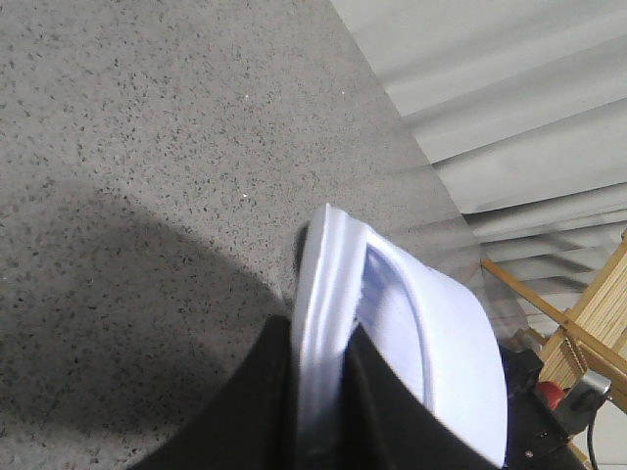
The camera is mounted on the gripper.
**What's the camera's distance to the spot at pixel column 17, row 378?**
18.7 centimetres

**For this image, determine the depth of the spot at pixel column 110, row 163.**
24.5 centimetres

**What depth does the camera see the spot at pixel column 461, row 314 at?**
13.6 centimetres

